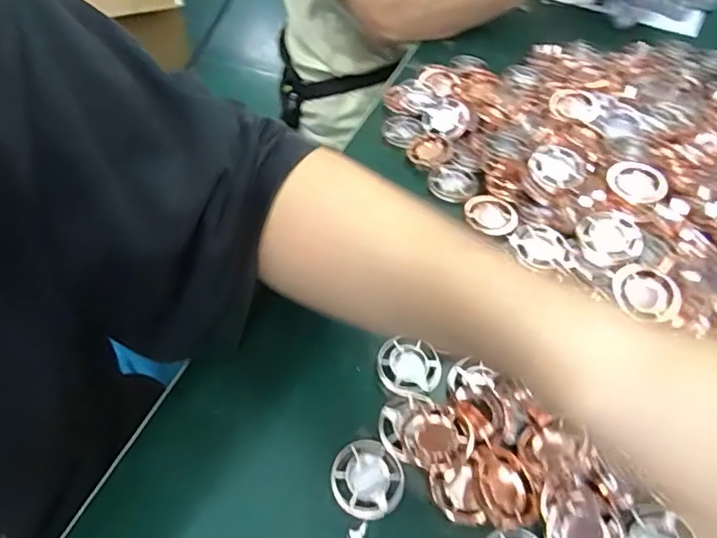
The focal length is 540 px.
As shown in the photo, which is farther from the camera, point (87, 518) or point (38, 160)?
point (87, 518)

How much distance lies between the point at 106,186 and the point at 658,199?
1.217 feet

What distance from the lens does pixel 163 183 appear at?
0.244 m

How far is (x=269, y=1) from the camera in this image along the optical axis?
8.146 feet

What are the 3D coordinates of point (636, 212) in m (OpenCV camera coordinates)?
(0.208, -0.042, 0.404)

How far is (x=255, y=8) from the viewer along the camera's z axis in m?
2.518

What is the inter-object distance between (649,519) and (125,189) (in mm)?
304

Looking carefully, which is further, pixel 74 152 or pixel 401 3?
pixel 401 3

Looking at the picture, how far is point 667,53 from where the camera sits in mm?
606

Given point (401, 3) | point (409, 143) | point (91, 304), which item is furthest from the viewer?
point (401, 3)

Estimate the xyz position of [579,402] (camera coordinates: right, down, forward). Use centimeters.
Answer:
(7.0, 4.2, 17.3)

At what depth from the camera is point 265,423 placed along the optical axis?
331 mm

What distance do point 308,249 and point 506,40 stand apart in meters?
0.532

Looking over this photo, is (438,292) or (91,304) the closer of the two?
(438,292)

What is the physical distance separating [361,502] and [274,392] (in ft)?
0.283

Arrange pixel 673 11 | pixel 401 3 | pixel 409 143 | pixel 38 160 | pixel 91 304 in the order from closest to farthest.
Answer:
pixel 38 160
pixel 91 304
pixel 409 143
pixel 401 3
pixel 673 11

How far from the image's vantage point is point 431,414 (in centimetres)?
31.1

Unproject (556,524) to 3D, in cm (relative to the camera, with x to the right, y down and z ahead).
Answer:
(10.2, 13.2, 28.0)

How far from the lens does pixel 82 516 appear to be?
28.8cm

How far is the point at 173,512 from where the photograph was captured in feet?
0.993

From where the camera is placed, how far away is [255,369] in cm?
33.8

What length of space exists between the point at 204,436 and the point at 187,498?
0.035m

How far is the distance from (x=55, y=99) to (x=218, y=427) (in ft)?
0.660
